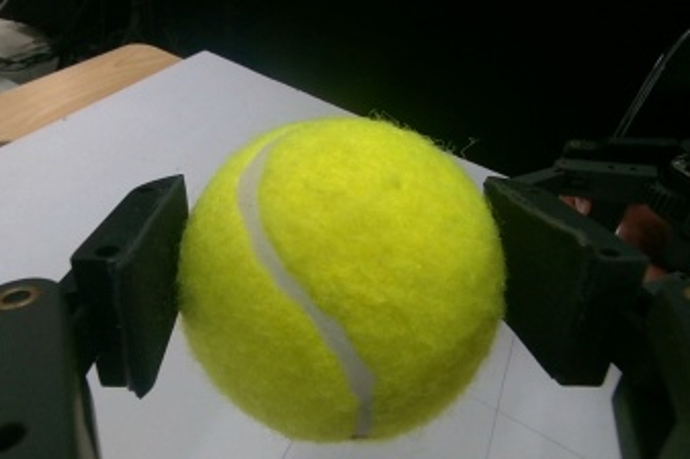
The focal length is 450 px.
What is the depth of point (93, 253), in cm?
7.4
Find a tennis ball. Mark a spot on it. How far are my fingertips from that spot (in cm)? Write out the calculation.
Where the fingertips would meet: at (324, 226), depth ~ 10.8 cm
Tennis ball: at (342, 259), depth ~ 7.3 cm
Ahead = object depth - fingertip depth = 7.3 - 10.8 = -3.5 cm
Right of the fingertips ~ 0.2 cm
Down from the fingertips ~ 0.7 cm
Distance = sqrt(ahead**2 + right**2 + down**2) = sqrt((-3.5)**2 + 0.2**2 + 0.7**2) = 3.6 cm
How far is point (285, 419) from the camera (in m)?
0.09
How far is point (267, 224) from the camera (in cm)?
7.5
